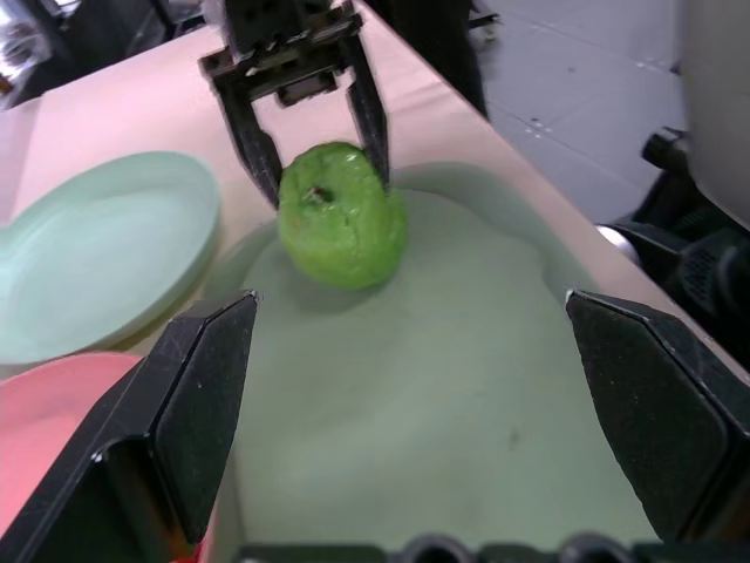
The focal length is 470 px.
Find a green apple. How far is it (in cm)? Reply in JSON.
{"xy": [342, 228], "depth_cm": 21.6}
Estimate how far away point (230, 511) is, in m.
0.204
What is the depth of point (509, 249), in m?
0.253
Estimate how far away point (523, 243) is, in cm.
25.3
